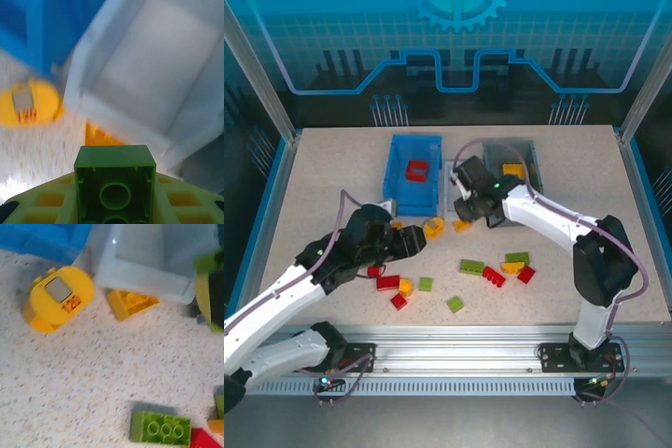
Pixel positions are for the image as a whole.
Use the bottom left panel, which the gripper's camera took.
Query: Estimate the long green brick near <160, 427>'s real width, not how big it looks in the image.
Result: 3.2 cm
